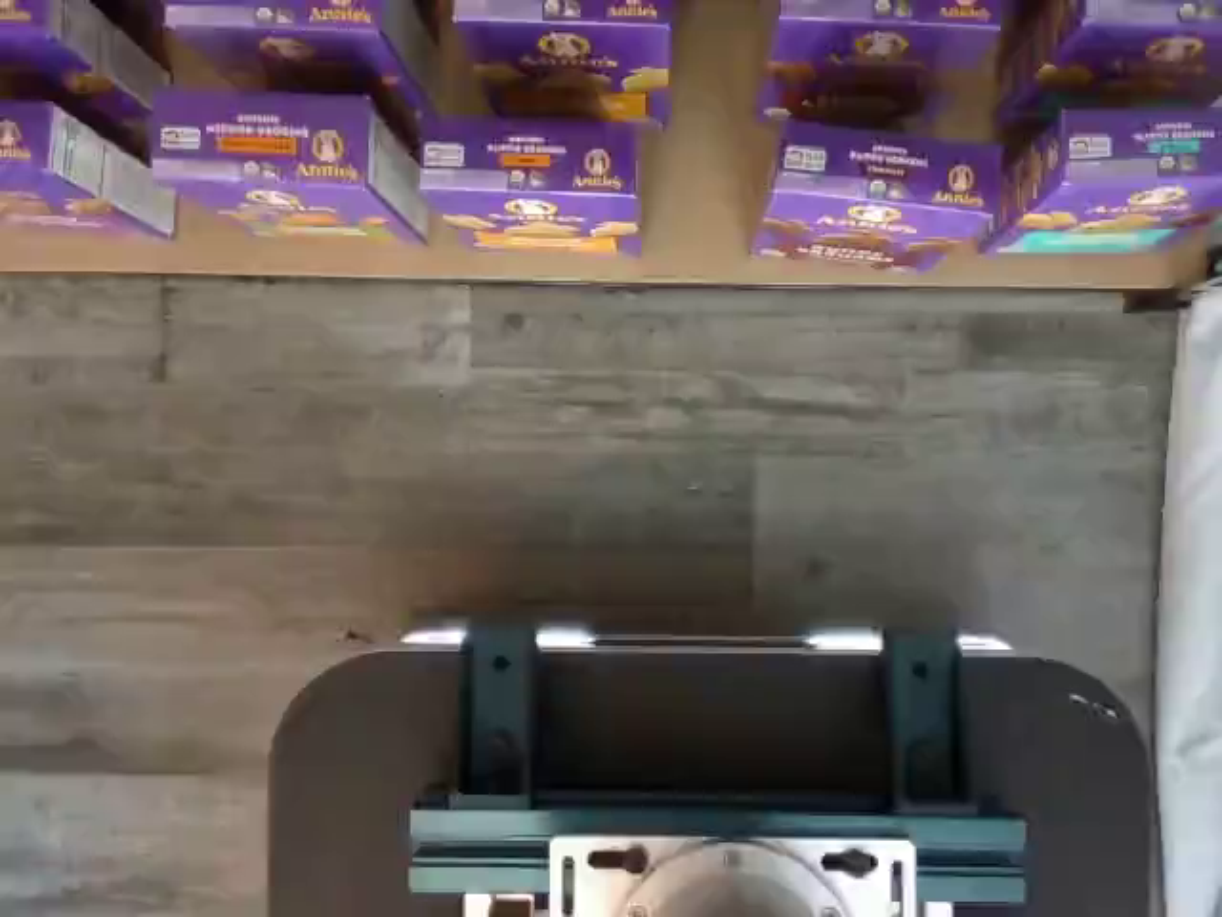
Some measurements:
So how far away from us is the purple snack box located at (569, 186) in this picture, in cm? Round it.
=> Approximately 72 cm
